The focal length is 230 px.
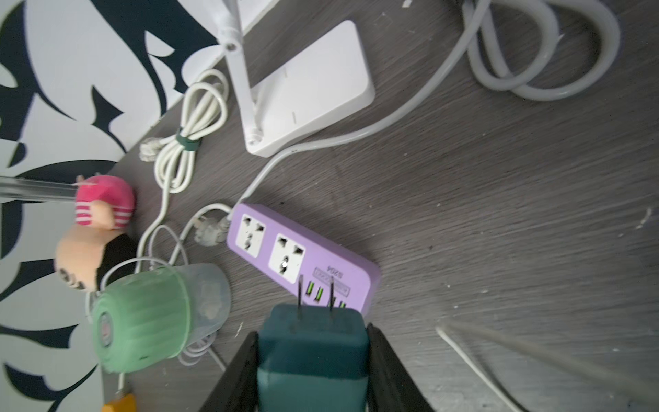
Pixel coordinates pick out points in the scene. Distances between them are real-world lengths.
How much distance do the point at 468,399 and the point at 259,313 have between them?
20.8 cm

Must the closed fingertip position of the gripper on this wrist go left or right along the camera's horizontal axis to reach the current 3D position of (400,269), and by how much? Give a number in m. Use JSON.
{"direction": "right", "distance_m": 0.069}

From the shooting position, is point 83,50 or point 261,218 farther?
point 83,50

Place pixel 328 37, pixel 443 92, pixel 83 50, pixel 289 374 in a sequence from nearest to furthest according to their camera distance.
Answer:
pixel 289 374
pixel 443 92
pixel 328 37
pixel 83 50

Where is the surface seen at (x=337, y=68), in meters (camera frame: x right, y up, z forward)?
(0.018, 0.114, 0.202)

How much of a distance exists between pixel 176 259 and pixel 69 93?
0.932 feet

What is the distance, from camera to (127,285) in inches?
8.45

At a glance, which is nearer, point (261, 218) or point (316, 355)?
point (316, 355)

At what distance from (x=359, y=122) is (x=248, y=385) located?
0.660ft

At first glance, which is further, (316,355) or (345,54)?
(345,54)

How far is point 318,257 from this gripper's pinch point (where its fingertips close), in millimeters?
102

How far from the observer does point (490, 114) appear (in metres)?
0.17

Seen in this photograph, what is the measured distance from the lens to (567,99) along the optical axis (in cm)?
14.6

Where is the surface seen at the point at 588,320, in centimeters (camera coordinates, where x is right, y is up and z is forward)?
(16.2, -6.3, 13.8)

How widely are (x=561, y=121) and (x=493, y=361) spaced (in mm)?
155

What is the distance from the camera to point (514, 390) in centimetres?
15.3

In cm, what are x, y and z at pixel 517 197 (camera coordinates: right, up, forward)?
(13.6, 0.6, 15.7)

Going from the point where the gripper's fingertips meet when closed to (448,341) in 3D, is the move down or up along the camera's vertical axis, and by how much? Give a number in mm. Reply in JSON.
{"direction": "down", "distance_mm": 43}

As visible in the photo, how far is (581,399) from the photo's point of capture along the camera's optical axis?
0.452ft

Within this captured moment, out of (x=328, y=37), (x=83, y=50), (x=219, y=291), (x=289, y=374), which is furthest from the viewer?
(x=83, y=50)

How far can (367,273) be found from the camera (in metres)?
0.18

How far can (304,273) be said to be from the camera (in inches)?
8.00

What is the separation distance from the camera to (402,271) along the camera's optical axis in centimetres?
19.3

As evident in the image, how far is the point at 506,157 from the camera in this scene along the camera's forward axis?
0.16 metres

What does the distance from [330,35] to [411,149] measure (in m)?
0.12

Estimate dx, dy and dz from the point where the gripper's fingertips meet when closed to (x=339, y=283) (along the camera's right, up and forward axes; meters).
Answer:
(0.017, -0.006, 0.091)

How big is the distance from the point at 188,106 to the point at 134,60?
118mm
